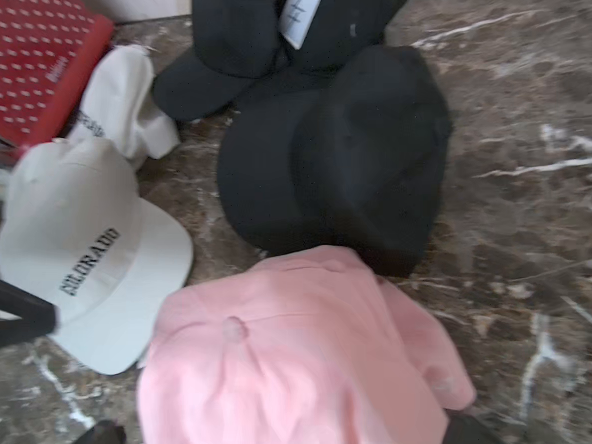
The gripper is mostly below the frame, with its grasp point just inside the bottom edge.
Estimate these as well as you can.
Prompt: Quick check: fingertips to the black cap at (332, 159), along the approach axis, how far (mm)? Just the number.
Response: 193

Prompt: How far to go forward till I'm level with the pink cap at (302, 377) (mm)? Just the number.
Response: 76

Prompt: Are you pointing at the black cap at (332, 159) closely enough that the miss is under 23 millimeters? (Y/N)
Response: N

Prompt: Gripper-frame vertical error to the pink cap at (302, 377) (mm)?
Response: 60 down

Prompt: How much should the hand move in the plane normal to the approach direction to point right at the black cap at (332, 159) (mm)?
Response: 33 to the right and 26 up

